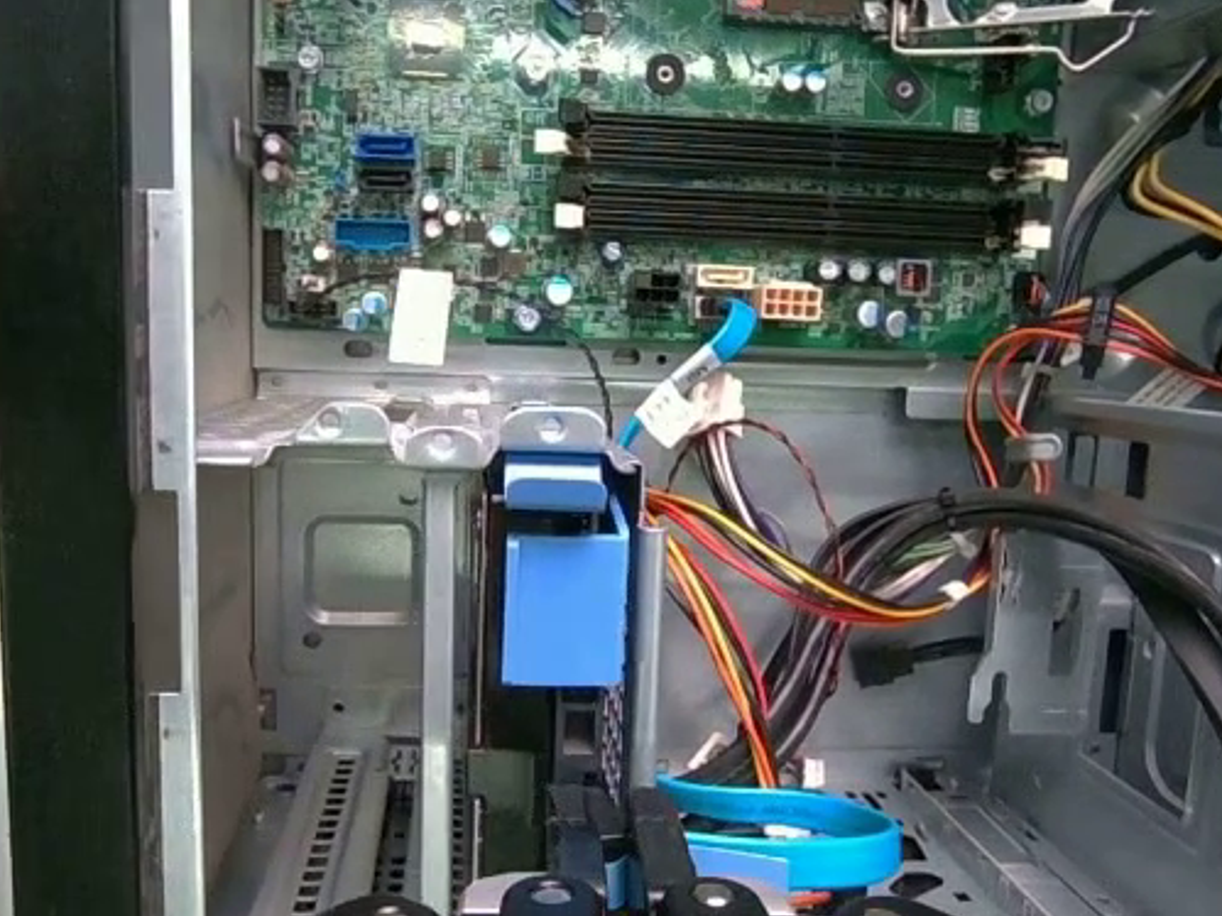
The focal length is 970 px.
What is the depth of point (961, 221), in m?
0.299
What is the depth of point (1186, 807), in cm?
24.2
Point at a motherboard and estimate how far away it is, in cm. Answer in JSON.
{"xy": [596, 89], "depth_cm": 29.0}
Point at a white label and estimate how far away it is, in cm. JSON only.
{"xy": [422, 304], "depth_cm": 23.6}
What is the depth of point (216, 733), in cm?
24.9
